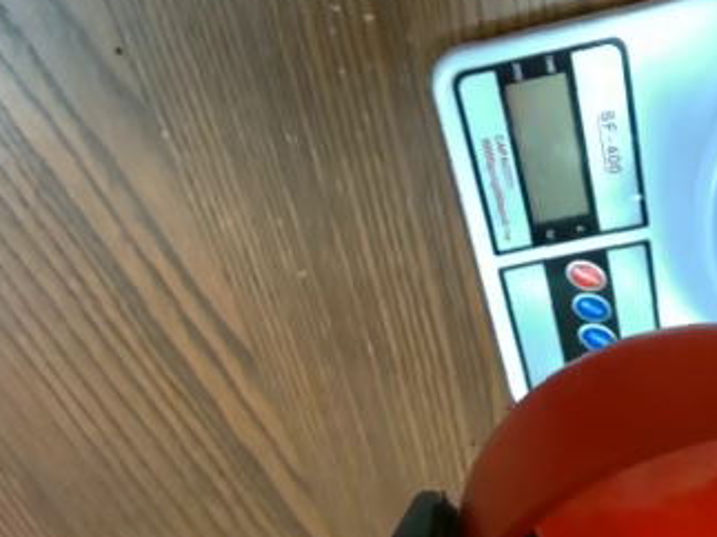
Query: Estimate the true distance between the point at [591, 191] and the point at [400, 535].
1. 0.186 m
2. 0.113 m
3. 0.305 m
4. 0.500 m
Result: 1
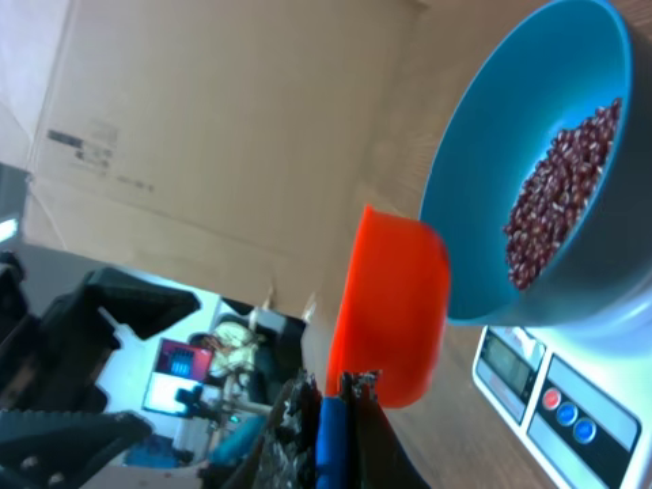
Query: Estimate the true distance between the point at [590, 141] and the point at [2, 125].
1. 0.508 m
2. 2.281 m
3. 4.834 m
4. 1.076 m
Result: 4
